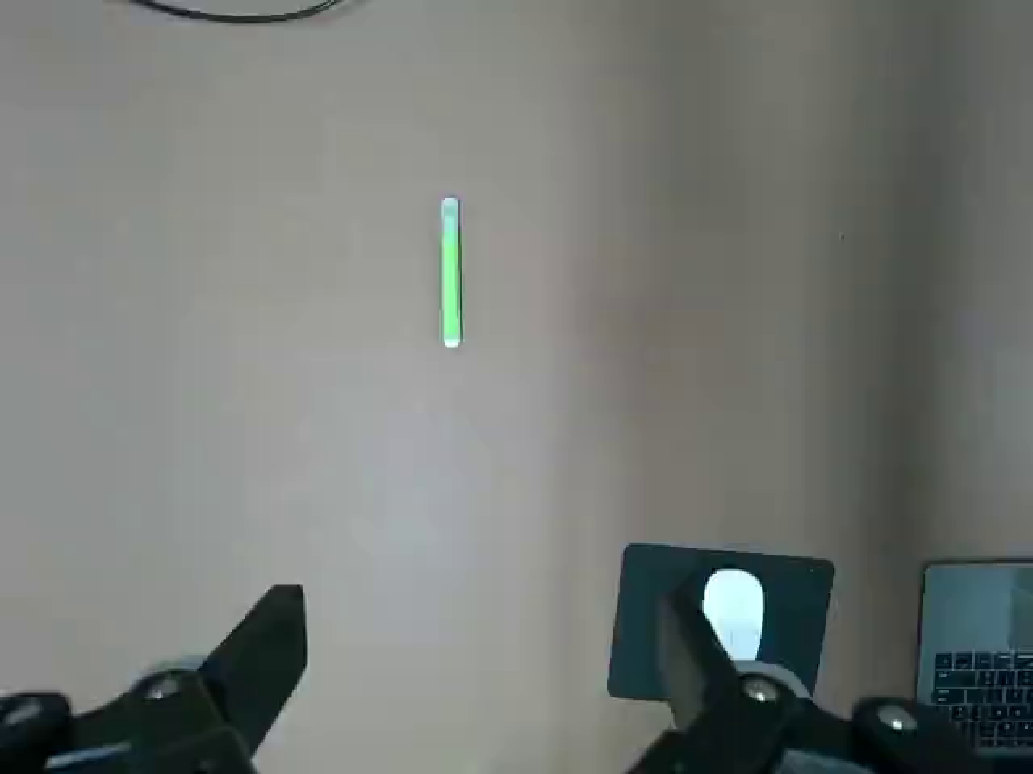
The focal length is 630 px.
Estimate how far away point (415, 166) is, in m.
0.564
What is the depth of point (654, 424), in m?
0.592
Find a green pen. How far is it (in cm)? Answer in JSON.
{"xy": [449, 205], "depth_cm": 56.7}
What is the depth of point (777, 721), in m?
0.089
